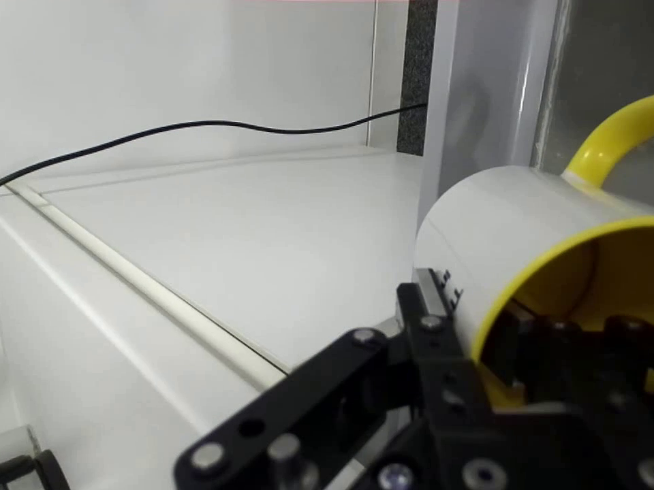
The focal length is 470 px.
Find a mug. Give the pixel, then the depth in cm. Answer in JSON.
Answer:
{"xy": [508, 211], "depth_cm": 13.6}

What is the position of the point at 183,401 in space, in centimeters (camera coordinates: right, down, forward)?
(-7.1, 7.8, 23.7)

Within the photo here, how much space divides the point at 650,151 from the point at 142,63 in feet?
2.329

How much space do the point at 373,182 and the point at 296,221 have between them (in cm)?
24.1

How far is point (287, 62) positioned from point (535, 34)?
71.5 centimetres

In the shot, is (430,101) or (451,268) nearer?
(451,268)

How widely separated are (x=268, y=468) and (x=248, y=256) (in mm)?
357

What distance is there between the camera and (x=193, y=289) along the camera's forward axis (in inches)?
14.63

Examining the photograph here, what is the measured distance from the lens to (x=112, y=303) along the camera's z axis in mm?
330

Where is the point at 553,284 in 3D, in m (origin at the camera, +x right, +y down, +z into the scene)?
(0.096, 0.017, 0.192)

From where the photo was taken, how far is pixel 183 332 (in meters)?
0.299

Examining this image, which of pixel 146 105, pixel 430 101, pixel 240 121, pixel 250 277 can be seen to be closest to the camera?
pixel 430 101

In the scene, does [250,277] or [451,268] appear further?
[250,277]

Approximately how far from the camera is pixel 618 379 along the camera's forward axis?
9.2cm

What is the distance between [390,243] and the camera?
47.5 centimetres

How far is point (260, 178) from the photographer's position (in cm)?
73.0

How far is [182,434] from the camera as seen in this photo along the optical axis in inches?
9.40

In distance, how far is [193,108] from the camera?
80.2 cm
